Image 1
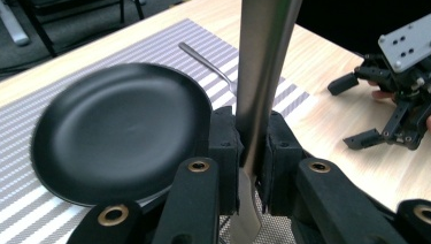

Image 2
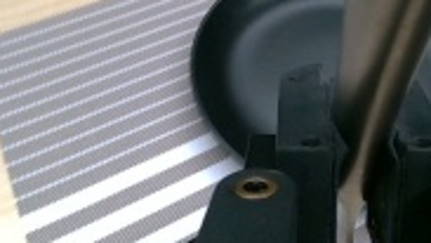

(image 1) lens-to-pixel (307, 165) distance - 2.8 inches.
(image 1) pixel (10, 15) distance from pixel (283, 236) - 78.4 inches.
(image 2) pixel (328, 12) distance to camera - 14.9 inches.
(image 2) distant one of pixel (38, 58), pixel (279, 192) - Pixel (38, 58).
